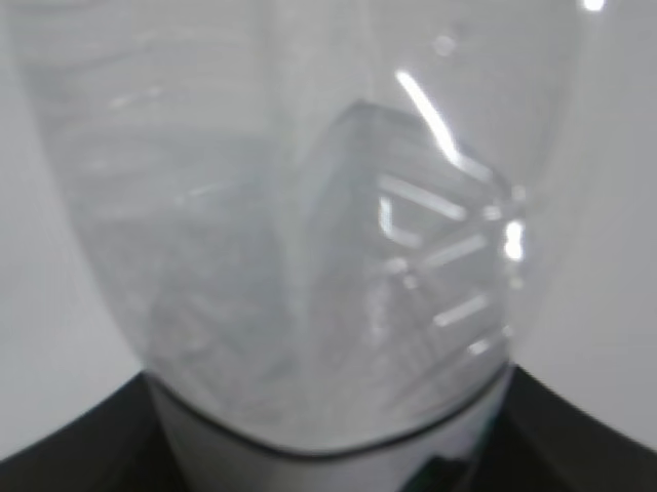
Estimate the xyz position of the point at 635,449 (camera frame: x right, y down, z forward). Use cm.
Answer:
(4.0, 3.0, 6.7)

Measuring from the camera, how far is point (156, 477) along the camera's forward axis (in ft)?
0.241

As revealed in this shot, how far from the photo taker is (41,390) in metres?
0.217

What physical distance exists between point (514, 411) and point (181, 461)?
0.055 m

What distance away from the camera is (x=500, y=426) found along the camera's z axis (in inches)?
3.07

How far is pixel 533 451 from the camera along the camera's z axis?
6.7 centimetres

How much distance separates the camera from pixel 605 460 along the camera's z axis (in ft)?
0.210

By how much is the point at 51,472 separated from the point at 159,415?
0.018 meters

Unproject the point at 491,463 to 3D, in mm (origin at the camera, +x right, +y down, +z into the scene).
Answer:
(26, 39, 83)

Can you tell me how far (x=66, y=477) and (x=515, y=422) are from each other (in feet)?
0.198

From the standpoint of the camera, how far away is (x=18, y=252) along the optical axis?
0.236m

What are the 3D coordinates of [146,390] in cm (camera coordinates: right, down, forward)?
(-3.1, 2.7, 8.4)

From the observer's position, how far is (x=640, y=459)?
0.211 feet

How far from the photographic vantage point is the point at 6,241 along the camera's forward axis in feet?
0.775

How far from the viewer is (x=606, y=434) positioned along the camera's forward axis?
2.83 inches
